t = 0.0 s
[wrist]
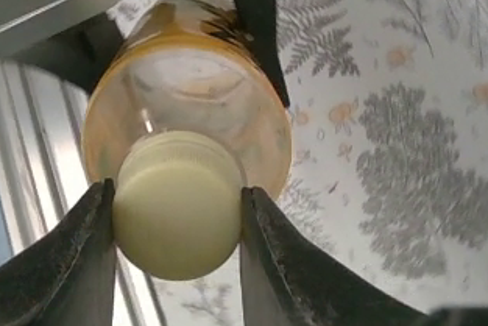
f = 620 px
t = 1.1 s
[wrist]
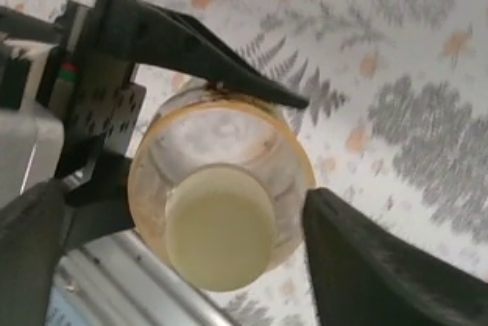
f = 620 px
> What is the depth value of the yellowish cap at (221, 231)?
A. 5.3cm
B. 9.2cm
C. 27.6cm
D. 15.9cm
D
